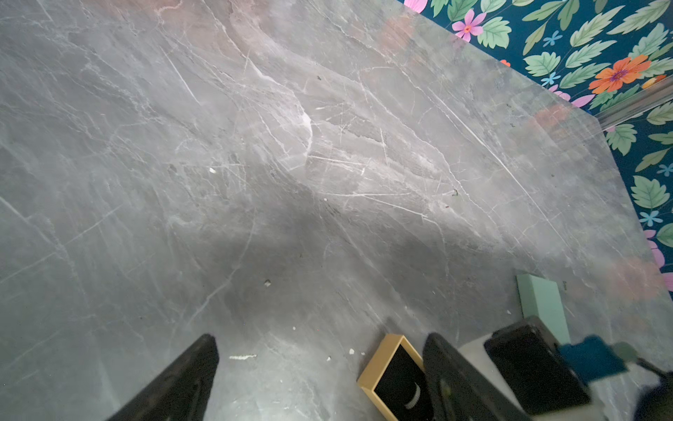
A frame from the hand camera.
The lateral move that lines the hand up with the tan box at (393, 341) is 0.059 m to the right.
In the pointing direction, the distance still to close between the jaws and the tan box at (393, 341) is 0.072 m.
